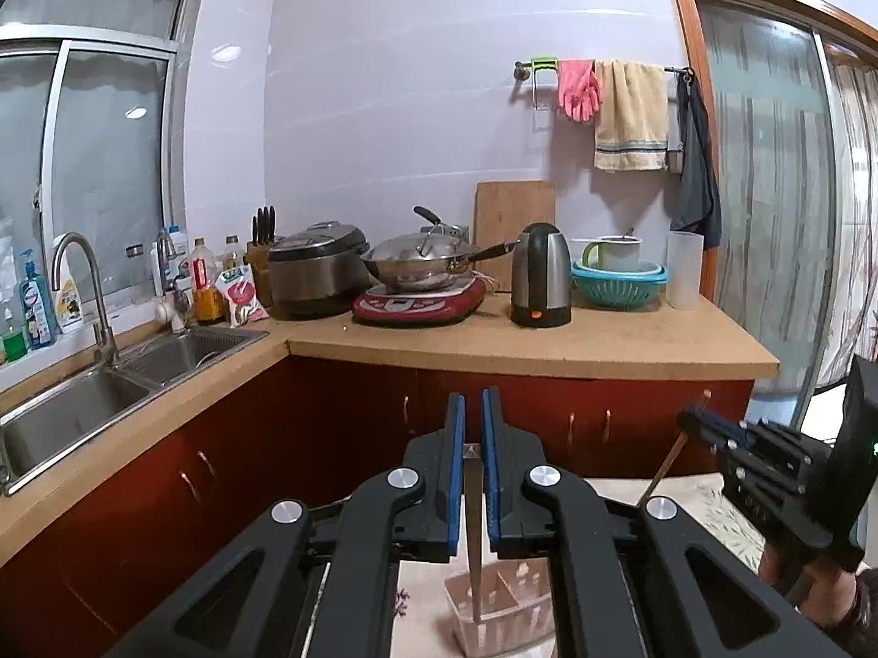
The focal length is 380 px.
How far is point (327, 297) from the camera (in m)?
0.977
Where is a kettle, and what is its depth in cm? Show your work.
Position in the image: (539, 266)
Edge pixels: (540, 222), (540, 326)
Span in pixels = 326 − 222 = 104 px
True span ≈ 23.7 cm
Depth = focal length × true span / span in pixels = 380 × 23.7 / 104 = 86.6 cm
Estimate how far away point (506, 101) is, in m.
1.106
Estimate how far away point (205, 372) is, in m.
0.657
